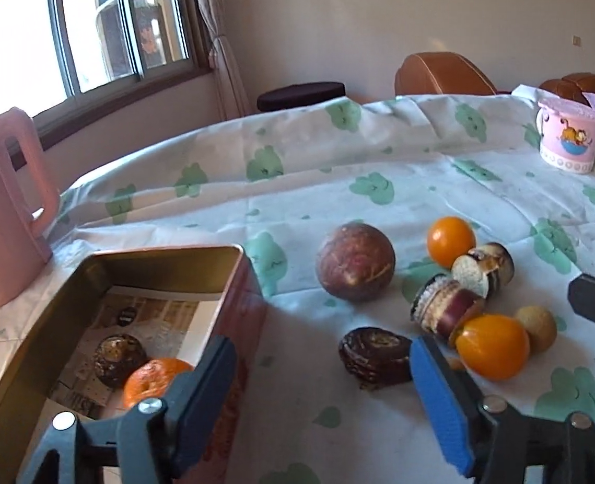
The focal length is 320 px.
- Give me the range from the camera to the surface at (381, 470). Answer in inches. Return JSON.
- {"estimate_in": 4}
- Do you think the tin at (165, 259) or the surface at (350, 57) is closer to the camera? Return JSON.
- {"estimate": "tin at (165, 259)"}
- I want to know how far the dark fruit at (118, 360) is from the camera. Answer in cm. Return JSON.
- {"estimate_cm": 16}
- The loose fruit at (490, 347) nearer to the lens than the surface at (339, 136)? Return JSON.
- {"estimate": true}
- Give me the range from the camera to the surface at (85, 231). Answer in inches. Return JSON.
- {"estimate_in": 14}
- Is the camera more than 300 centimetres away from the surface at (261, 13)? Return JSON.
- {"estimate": false}
